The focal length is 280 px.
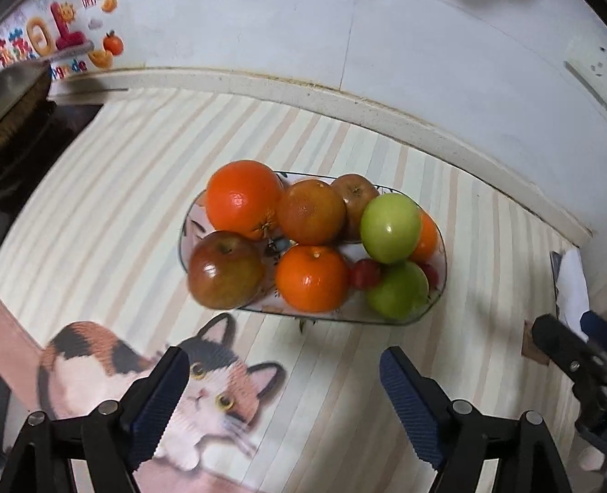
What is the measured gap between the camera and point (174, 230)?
11.51 inches

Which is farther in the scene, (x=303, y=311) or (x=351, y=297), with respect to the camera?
(x=351, y=297)

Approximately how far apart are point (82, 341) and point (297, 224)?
26.4cm

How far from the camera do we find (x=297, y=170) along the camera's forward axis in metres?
0.343

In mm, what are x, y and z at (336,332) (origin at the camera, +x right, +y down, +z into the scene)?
(32, 81, 257)

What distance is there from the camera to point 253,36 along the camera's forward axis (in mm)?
318

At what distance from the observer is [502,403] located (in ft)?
0.756

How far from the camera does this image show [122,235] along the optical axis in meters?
0.284

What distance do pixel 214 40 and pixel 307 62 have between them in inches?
5.90

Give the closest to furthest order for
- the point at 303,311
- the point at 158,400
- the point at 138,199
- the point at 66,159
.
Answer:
the point at 158,400, the point at 303,311, the point at 138,199, the point at 66,159

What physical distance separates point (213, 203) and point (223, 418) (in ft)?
0.632

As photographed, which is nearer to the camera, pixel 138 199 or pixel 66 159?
pixel 138 199

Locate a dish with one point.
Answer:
(409,318)

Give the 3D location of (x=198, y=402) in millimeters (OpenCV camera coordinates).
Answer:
(-94, 141, 214)

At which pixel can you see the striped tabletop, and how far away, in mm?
(107, 218), 293 mm

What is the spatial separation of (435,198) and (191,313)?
329 mm

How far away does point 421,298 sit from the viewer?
8.84 inches

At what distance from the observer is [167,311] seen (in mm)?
251

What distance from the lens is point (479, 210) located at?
1.144ft
